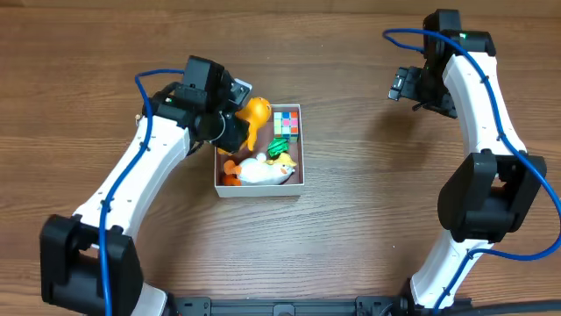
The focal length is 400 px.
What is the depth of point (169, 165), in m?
0.527
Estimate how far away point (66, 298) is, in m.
0.435
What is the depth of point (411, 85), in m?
0.789
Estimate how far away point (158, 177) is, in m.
0.499
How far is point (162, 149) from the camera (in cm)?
50.5
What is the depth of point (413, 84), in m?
0.789
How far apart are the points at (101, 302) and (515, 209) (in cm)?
51.1
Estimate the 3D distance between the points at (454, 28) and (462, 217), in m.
0.338
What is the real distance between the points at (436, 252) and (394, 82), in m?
0.354
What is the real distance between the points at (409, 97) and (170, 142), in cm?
48.8
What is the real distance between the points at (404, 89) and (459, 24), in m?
0.156
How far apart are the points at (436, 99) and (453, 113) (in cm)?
5.1
